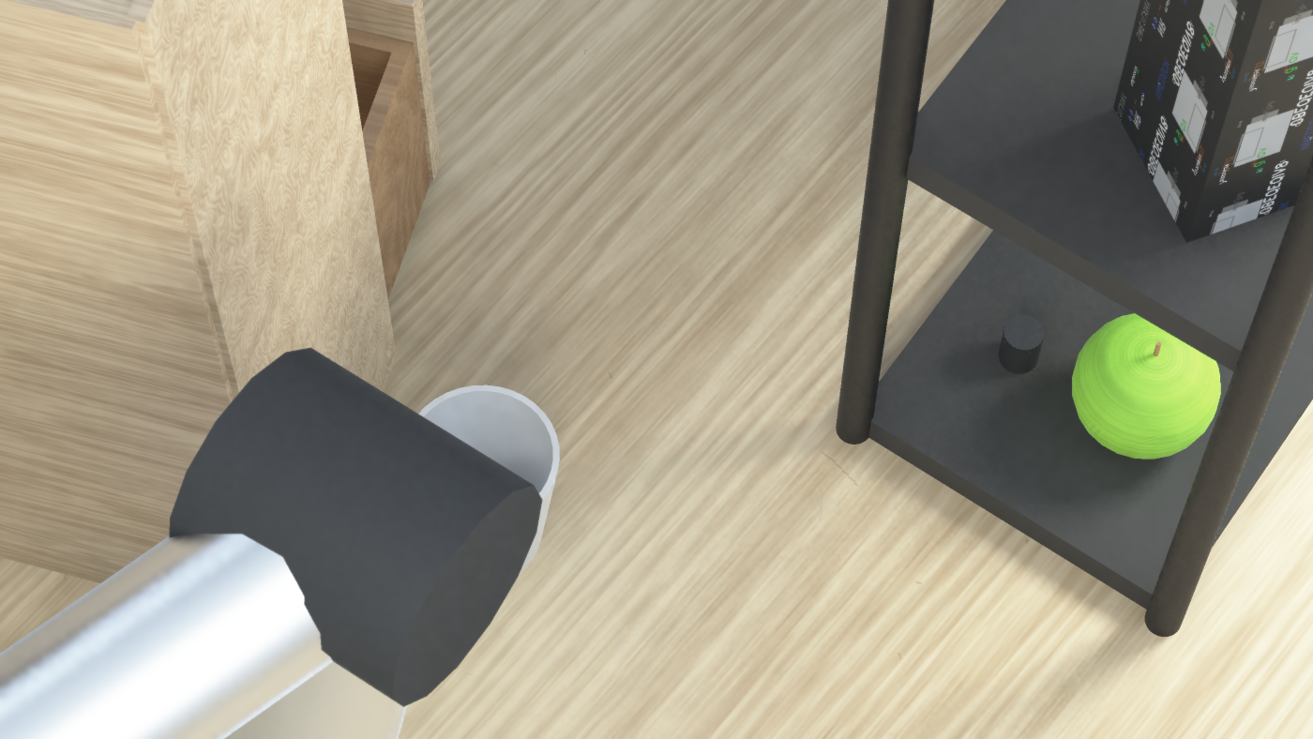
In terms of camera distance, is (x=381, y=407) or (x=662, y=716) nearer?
(x=381, y=407)

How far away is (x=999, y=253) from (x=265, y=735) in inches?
22.40

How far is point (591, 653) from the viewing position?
1455 mm

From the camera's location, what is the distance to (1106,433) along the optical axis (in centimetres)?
144.9

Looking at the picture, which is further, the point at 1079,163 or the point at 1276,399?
the point at 1276,399

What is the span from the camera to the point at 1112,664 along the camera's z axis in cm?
145.3

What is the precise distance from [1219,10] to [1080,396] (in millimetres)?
344

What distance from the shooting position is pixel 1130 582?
4.773ft

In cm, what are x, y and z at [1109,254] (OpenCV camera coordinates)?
(18.4, -4.7, 125.4)

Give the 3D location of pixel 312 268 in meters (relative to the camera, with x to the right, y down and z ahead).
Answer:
(-0.146, -0.043, 1.315)

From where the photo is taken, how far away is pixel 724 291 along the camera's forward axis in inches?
60.83

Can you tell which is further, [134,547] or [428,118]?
[428,118]

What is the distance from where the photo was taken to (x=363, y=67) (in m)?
1.468

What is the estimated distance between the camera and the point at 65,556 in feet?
4.764

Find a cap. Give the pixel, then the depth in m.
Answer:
(1020, 344), 1.483 m

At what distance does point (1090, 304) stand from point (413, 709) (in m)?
0.386

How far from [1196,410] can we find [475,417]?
1.099 feet

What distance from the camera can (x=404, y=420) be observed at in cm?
105.2
